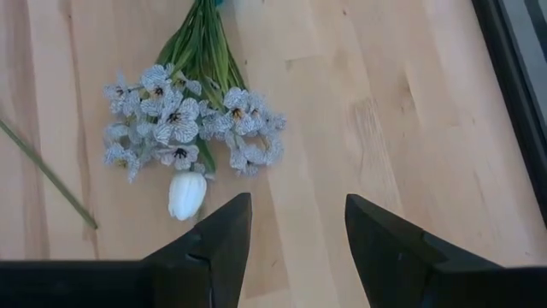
white tulip bud pixel:
(186, 194)
